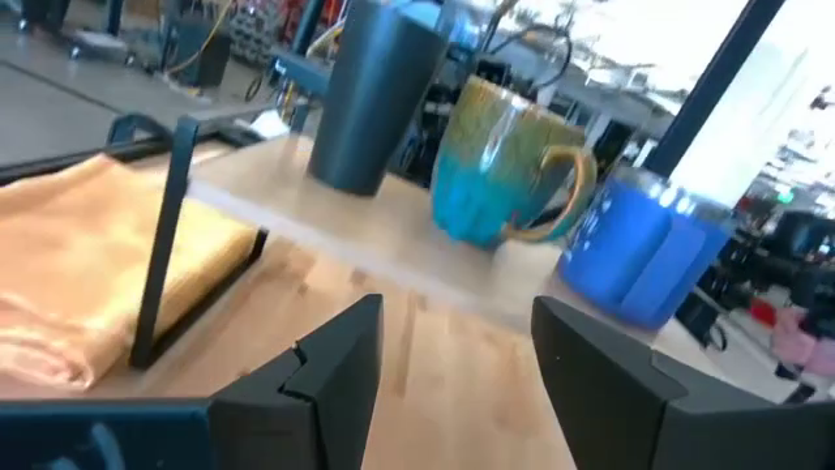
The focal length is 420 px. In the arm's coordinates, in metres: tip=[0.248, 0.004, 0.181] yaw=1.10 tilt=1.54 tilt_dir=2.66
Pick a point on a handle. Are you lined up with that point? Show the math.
Handle: pixel (557, 152)
Spot straight below the gripper: below the image
Offset right in the image ≈ 0.071 m
Offset up in the image ≈ 0.187 m
Image right, in the arm's axes = (cos(yaw), sin(yaw)) = (cos(1.10), sin(1.10)) = (0.454, 0.891)
Image up, in the arm's axes = (-sin(yaw), cos(yaw)) = (-0.891, 0.454)
Move = offset right · image right + offset up · image up = 0.071 · (0.454, 0.891) + 0.187 · (-0.891, 0.454) = (-0.134, 0.148) m
Target = tip + move = (0.248, 0.004) + (-0.134, 0.148) = (0.114, 0.152) m
Distance to move = √((-0.134)² + 0.148²) = 0.200 m
Lined up (within 0.02 m)? 0.200 ≥ 0.02, so no
